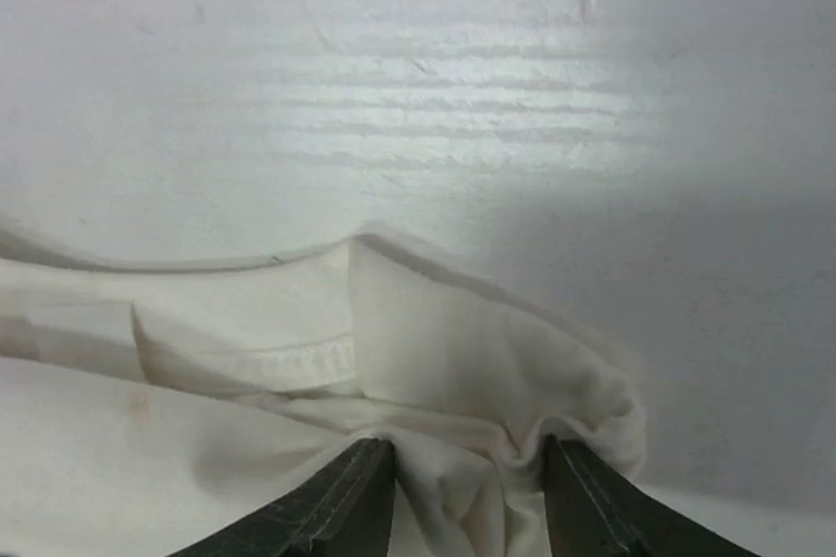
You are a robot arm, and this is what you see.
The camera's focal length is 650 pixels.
gripper to the cloth at pixel x=136, y=408: go left or go right? Answer: From what I can see, left.
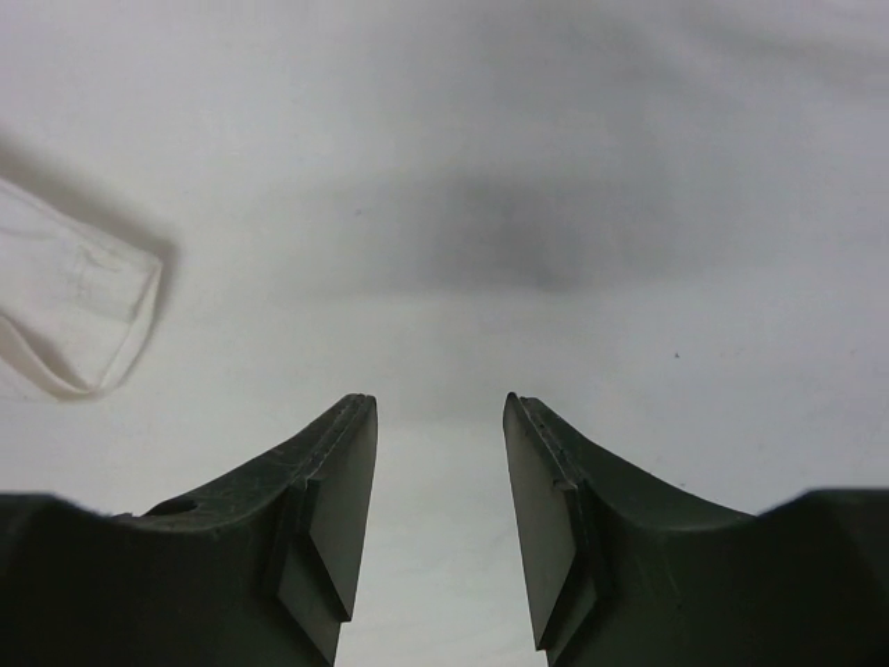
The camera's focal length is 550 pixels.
gripper to the cloth at pixel x=78, y=291: go left or go right? Answer: From what I can see, left.
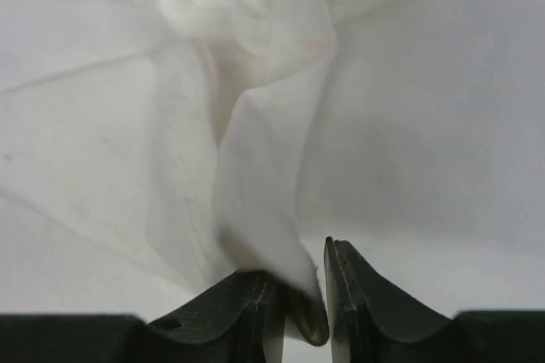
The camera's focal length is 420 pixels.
gripper to the cloth at pixel x=198, y=107: go left or go right? Answer: From what I can see, left.
